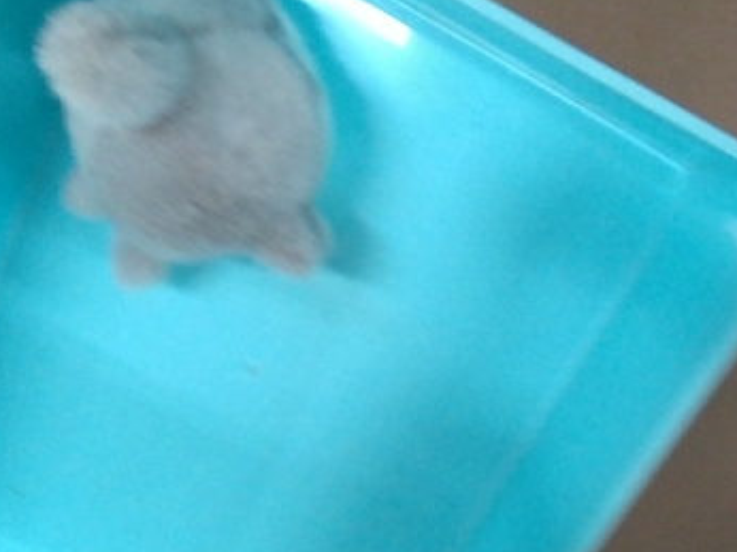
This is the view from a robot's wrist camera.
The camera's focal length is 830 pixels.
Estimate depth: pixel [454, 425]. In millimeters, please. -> 327 mm
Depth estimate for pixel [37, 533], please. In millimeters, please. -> 373 mm
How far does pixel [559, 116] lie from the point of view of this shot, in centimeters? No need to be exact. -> 29 cm
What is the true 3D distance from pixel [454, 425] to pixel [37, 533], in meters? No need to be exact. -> 0.20 m
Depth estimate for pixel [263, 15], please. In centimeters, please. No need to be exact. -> 28 cm
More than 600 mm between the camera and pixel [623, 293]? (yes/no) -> no
